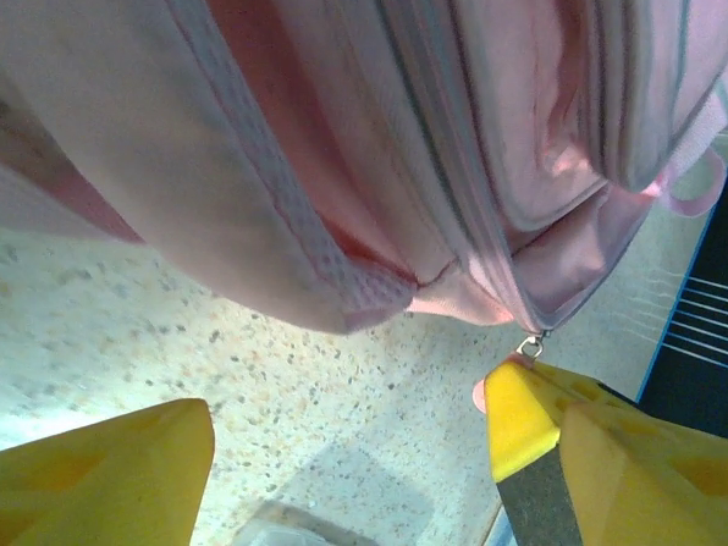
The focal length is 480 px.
Q: With respect to the gripper, is the bag seen at [450, 137] located on the left or on the right?
A: Right
Q: Estimate the vertical offset, in the gripper's own frame, from the end-effector axis to the bag seen at [450, 137]. No need to be exact.
A: Up by 47 mm
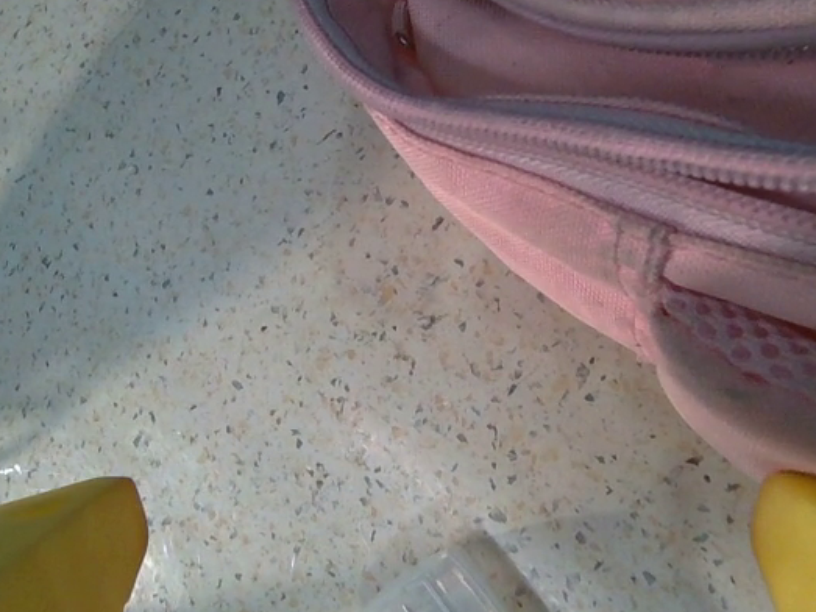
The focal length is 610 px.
Q: With respect to the gripper, is the bag seen at [679, 46] located on the left or on the right?
A: Right
Q: Estimate the vertical offset, in the gripper's own frame, from the end-effector axis to the bag seen at [679, 46]. No need to be exact.
A: Up by 62 mm
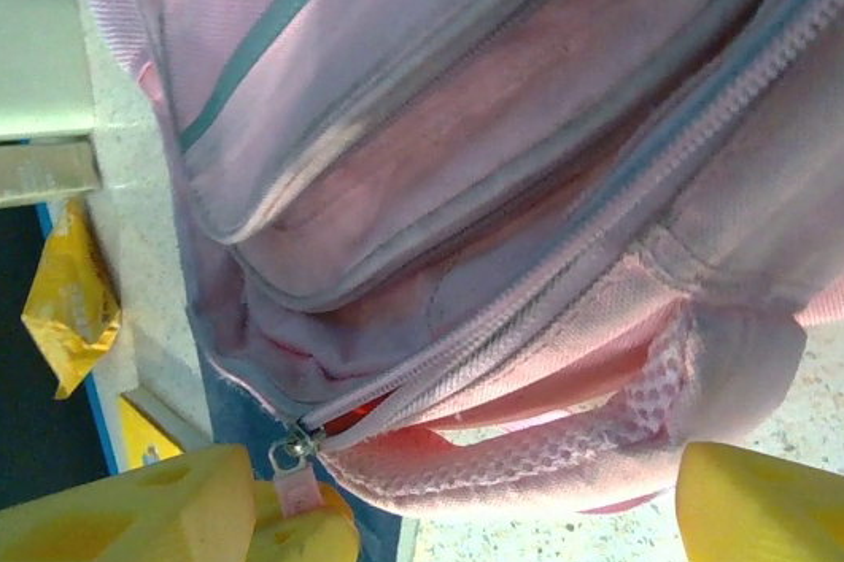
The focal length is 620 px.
Q: With respect to the gripper, is the bag seen at [536, 137] located on the left or on the right?
A: Right
Q: Estimate the vertical offset, in the gripper's own frame, from the end-effector axis to the bag seen at [536, 137]. No need to be exact.
A: Up by 30 mm
